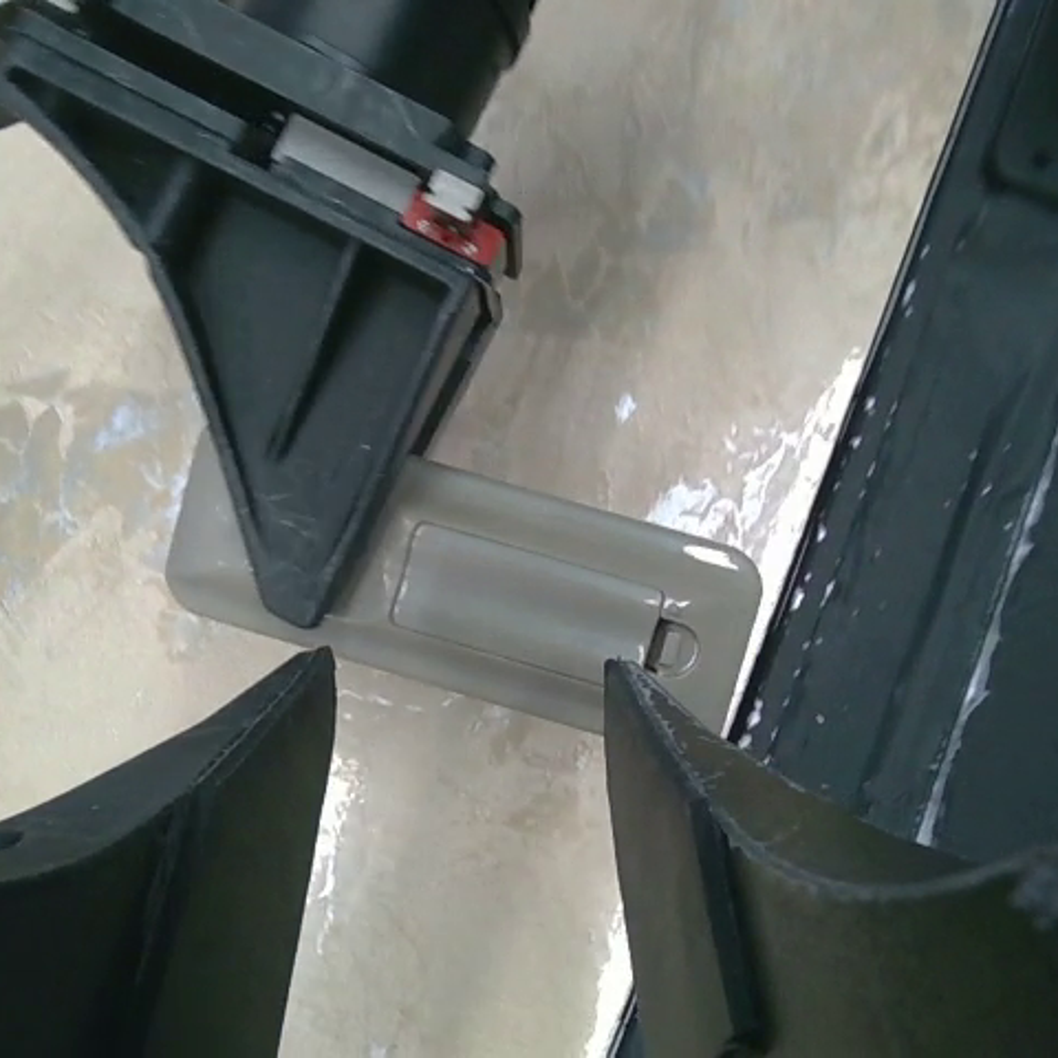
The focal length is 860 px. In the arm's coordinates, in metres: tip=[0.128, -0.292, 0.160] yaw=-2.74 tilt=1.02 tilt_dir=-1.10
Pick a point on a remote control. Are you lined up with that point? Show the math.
Remote control: at (523, 607)
Going straight down, the gripper lands at: (492, 680)
Offset right in the image ≈ 0.007 m
Offset up in the image ≈ 0.016 m
Image right, in the arm's axes = (cos(yaw), sin(yaw)) = (cos(-2.74), sin(-2.74)) = (-0.920, -0.391)
Image up, in the arm's axes = (-sin(yaw), cos(yaw)) = (0.391, -0.920)
Move = offset right × image right + offset up × image up = 0.007 × (-0.920, -0.391) + 0.016 × (0.391, -0.920) = (0.000, -0.017) m
Goal = tip + move = (0.128, -0.292) + (0.000, -0.017) = (0.128, -0.309) m
Length of the move = √(0.000² + (-0.017)²) = 0.017 m
Lined up (within 0.02 m)? 0.017 < 0.02, so yes
